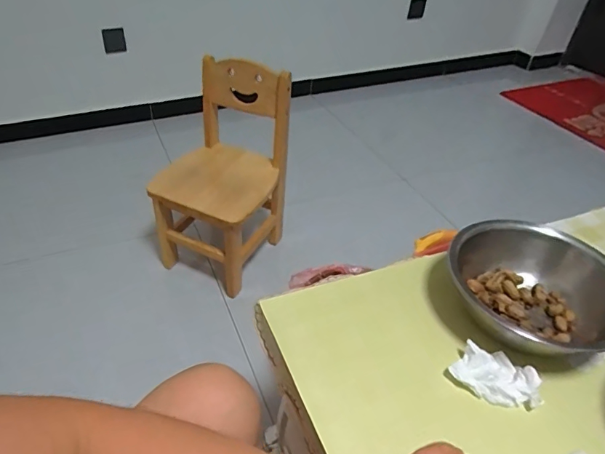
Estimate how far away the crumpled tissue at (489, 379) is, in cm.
46.3
